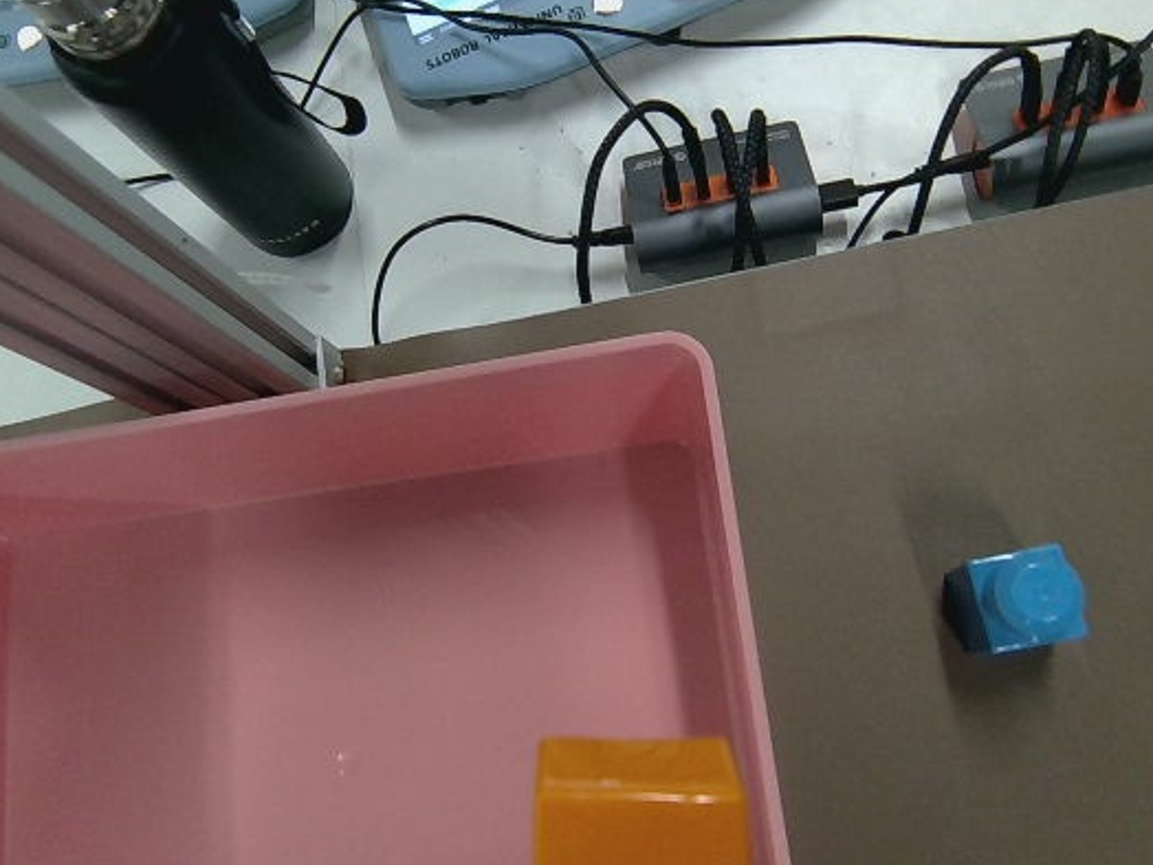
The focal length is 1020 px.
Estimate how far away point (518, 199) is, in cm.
56.8
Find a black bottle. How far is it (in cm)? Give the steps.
Position in the image: (150, 38)
Edges: (125, 130), (236, 5)
Size in pixels = sqrt((236 - 125)^2 + (130 - 5)^2) = 167 px
Real size: about 7.3 cm
Distance = focal length * real size / size in pixels = 1020 * 7.3 / 167 = 44.6 cm
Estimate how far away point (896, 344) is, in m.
0.40
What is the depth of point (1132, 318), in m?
0.39
